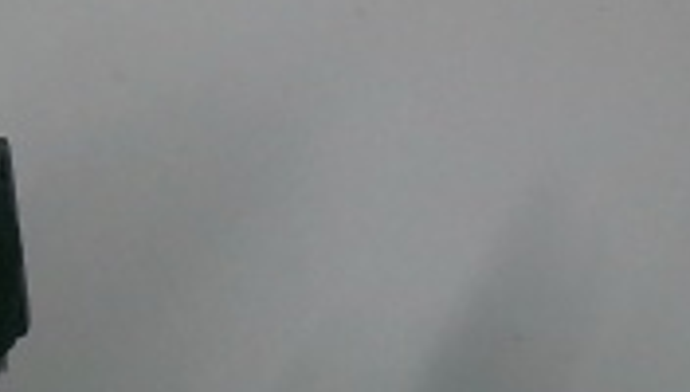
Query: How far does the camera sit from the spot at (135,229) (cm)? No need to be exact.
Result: 17
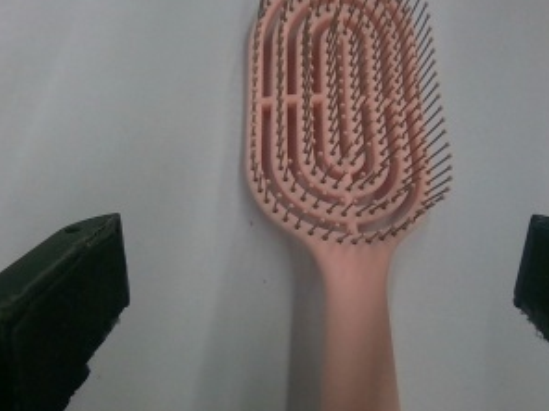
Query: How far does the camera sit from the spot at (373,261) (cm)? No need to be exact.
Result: 13
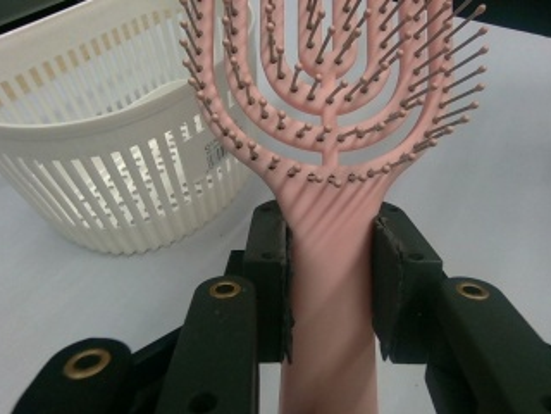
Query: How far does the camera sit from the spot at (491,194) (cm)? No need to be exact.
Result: 26
